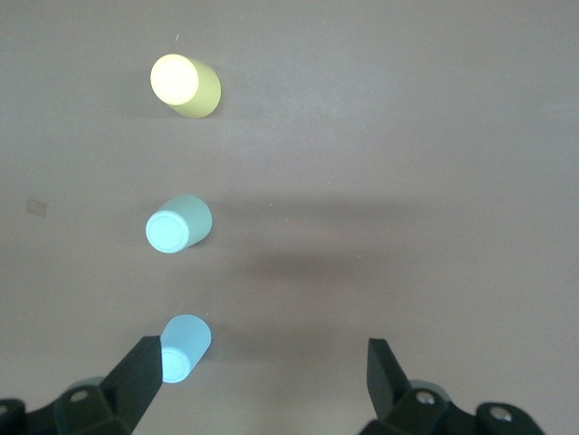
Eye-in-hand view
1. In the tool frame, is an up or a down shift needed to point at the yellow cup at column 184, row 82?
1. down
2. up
2
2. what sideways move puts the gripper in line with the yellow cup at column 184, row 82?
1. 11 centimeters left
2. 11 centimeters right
1
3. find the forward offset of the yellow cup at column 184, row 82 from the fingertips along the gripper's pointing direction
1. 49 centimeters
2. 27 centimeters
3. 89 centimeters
2
